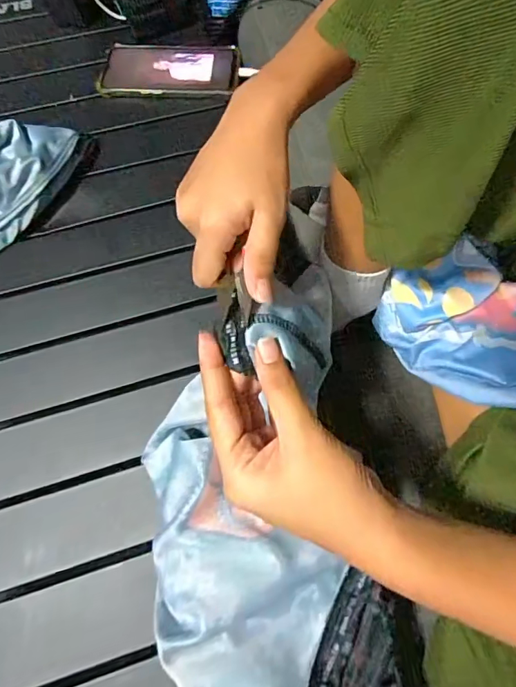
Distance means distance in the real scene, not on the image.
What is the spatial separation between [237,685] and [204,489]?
0.110 meters

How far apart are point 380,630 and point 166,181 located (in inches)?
16.80

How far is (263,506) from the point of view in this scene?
0.819 feet

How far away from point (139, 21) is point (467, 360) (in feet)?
1.815

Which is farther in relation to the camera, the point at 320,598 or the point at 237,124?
the point at 320,598

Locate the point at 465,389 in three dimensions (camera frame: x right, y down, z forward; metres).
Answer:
(0.179, 0.032, 0.384)

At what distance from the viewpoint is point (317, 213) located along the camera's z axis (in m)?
0.464

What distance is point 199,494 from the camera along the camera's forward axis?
345 mm

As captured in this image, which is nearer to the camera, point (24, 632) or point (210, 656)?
point (210, 656)

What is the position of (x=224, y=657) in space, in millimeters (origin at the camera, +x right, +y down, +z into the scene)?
(-17, 186, 342)

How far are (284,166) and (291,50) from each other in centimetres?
8.9

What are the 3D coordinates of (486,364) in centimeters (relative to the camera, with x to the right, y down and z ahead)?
(19.8, 1.2, 38.1)

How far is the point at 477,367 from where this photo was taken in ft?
1.257

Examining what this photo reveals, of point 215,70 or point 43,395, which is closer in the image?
point 43,395

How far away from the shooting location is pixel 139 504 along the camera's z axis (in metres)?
0.388

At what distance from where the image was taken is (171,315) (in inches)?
16.55

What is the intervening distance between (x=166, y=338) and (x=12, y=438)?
0.140m

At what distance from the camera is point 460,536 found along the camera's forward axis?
0.257 m

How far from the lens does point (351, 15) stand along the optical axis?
0.607ft

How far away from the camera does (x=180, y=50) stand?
1.607 ft

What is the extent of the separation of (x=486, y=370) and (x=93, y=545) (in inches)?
13.15

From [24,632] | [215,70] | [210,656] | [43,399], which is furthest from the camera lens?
[215,70]

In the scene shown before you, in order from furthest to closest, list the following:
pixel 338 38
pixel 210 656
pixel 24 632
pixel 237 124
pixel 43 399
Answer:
pixel 43 399, pixel 24 632, pixel 210 656, pixel 237 124, pixel 338 38
